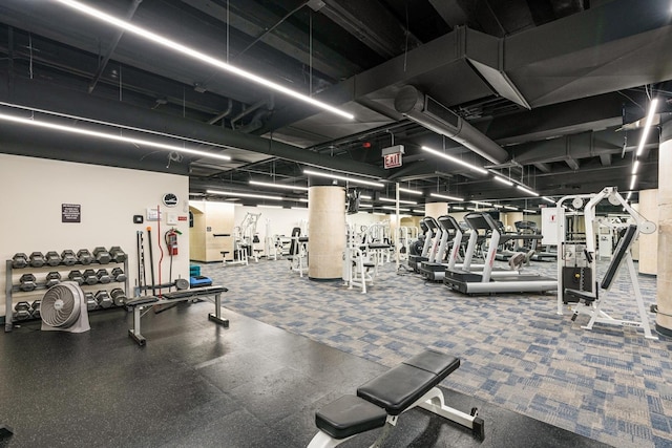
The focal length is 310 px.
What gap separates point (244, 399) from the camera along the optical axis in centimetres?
258

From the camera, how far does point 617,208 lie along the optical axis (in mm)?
19328

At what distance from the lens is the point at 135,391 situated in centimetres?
270

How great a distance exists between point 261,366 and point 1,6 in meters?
4.41

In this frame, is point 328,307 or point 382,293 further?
point 382,293

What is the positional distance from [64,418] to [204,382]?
0.98 m

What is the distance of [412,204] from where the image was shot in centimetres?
1645

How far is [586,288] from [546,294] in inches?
85.8

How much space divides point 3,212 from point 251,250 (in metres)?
10.1

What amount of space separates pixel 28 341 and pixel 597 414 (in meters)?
6.06

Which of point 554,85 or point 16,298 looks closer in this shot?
point 554,85

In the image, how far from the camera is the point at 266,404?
2.50m

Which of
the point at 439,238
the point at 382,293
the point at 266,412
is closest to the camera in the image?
the point at 266,412

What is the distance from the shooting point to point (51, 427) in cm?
222

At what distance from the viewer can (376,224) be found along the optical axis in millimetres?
13031

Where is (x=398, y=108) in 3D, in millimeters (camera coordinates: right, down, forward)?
(794, -1468, 3953)

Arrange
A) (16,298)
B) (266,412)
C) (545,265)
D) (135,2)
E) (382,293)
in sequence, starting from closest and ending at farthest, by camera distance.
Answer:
(266,412)
(135,2)
(16,298)
(382,293)
(545,265)

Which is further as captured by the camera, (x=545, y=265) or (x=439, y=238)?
(x=545, y=265)

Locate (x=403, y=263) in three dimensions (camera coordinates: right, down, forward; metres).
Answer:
(2.75, 1.62, 12.65)

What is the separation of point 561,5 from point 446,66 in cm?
144

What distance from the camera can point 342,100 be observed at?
439 centimetres

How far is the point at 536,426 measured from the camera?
7.21 feet

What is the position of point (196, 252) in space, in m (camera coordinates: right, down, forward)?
(-6.30, 1.28, 14.08)
